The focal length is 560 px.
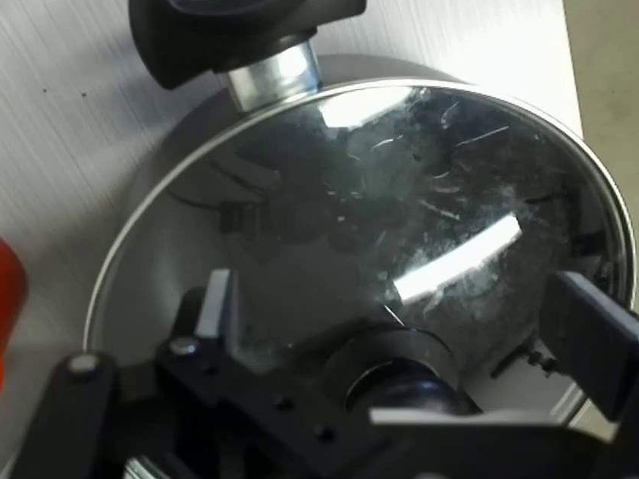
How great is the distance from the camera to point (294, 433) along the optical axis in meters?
0.085

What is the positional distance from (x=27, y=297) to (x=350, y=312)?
0.211m

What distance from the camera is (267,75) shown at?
0.648ft

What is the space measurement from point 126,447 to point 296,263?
12.6 centimetres

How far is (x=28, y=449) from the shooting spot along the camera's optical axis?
84 millimetres

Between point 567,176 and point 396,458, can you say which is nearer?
point 396,458

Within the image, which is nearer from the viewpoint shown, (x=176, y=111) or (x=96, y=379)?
(x=96, y=379)

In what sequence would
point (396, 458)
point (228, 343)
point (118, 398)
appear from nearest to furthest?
point (396, 458), point (118, 398), point (228, 343)

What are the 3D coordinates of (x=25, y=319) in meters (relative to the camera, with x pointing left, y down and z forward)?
(0.184, 0.050, 0.338)

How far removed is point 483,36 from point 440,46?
0.025m

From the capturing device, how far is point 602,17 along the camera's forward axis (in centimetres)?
134.0

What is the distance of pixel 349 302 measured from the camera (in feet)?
0.779

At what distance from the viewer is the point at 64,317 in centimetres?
34.2

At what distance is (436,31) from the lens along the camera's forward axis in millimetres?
304

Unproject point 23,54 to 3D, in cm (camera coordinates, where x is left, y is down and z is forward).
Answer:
(14.8, -9.3, 26.8)

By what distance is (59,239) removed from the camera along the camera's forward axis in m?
0.318

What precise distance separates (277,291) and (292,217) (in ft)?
0.111

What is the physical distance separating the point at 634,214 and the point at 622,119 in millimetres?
308

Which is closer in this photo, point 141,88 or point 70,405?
point 70,405

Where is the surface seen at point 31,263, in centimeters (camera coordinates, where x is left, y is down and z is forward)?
(17.2, 1.4, 32.2)

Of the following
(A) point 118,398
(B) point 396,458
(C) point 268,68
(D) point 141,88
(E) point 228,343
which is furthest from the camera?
(D) point 141,88

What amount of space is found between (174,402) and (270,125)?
0.117m

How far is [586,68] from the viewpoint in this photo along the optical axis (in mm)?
1394
